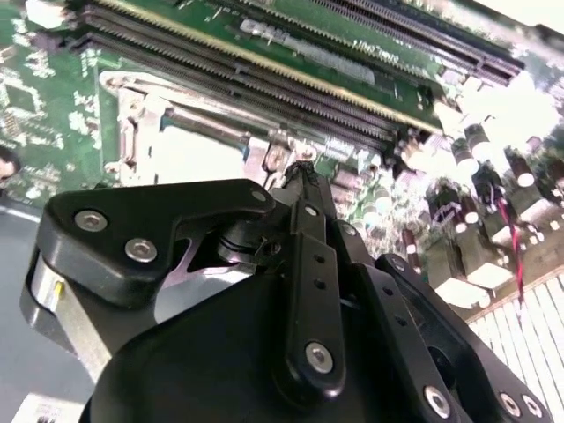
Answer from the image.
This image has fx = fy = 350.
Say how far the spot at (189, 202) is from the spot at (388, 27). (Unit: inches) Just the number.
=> 3
